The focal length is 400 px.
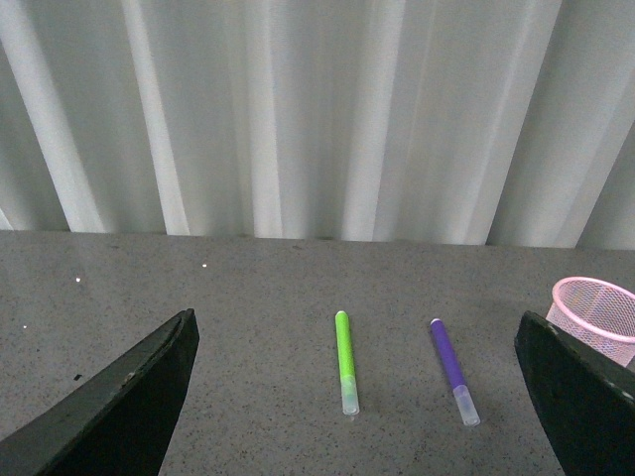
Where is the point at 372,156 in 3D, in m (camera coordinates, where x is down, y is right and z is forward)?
(-0.126, 0.079, 0.569)

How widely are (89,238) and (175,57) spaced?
32.4 cm

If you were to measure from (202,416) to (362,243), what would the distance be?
374 mm

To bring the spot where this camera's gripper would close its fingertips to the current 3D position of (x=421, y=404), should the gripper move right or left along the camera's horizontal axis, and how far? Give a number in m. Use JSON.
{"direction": "right", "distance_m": 0.095}

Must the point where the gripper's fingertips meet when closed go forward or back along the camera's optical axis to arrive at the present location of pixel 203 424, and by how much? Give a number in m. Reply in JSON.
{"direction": "forward", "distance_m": 0.261}

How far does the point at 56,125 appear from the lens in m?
0.542

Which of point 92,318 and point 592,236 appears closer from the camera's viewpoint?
point 92,318

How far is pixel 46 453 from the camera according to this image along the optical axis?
0.056m

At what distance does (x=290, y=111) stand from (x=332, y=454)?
41.8 cm

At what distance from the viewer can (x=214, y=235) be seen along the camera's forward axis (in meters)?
0.683

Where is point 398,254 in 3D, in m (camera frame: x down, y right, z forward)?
(0.017, 0.128, 0.627)

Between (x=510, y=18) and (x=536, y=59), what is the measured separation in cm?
6.6

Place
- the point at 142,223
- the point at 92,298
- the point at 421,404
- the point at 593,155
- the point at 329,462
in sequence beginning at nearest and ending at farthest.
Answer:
the point at 329,462 < the point at 421,404 < the point at 92,298 < the point at 593,155 < the point at 142,223

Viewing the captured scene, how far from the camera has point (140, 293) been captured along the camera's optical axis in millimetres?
522

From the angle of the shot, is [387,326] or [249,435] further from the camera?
[387,326]

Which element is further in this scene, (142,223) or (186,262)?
(142,223)

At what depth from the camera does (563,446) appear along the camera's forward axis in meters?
0.083

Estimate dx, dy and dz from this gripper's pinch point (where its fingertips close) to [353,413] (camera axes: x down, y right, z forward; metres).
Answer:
(0.141, 0.026, 0.276)

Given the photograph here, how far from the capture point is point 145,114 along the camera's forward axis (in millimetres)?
538

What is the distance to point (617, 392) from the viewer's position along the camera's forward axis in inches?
2.75

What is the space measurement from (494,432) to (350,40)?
0.490m

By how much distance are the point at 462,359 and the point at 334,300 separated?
0.170 m

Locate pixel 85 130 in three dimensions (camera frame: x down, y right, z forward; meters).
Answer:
(-0.164, -0.335, 0.568)

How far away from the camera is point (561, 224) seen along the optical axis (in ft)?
2.112

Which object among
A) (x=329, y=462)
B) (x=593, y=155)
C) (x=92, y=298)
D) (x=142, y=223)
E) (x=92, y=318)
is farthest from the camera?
(x=142, y=223)

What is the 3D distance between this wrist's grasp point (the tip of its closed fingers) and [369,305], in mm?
422

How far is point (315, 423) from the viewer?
367 millimetres
